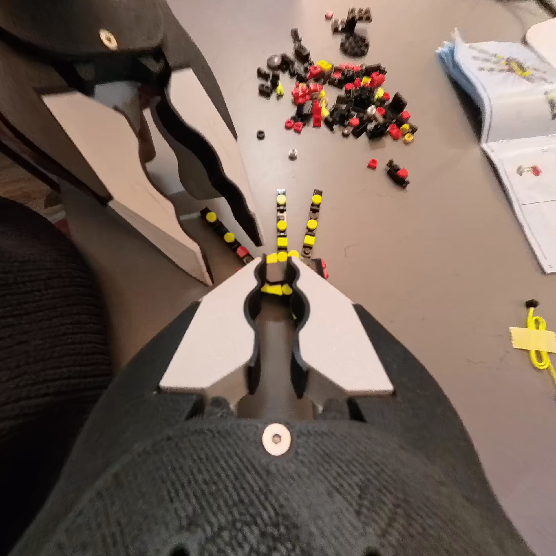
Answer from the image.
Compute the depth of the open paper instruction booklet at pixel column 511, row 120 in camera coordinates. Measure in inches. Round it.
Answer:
That's 9 inches.
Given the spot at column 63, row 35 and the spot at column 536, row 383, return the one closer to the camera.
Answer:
the spot at column 63, row 35
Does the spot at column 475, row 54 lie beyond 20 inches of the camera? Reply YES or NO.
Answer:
NO
